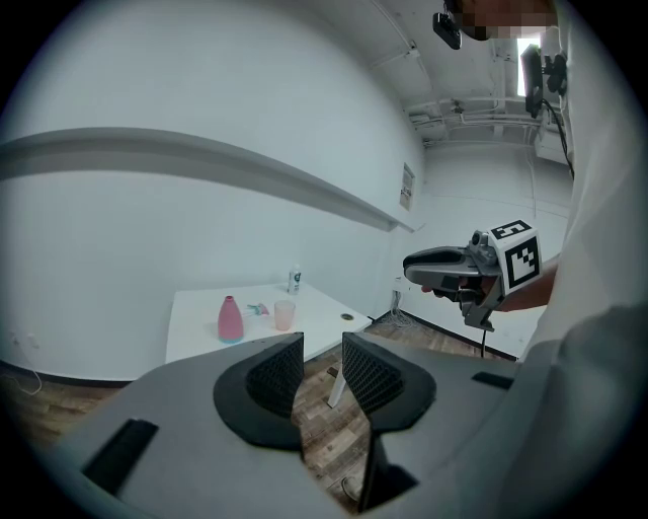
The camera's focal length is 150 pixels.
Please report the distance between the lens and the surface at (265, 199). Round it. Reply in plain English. Depth: 86 centimetres.
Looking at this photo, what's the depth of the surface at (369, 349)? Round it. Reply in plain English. Roughly 8 centimetres.
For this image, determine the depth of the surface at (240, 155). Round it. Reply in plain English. Estimated at 65 centimetres.
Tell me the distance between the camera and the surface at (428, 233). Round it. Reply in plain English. 210 centimetres from the camera.
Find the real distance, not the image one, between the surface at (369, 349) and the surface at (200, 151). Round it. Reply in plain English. I get 102 centimetres.
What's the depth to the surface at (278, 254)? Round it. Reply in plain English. About 101 centimetres.
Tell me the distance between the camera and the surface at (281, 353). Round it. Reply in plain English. Estimated at 8 centimetres.
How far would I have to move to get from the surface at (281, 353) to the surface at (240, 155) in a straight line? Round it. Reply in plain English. About 93 centimetres, straight-line.
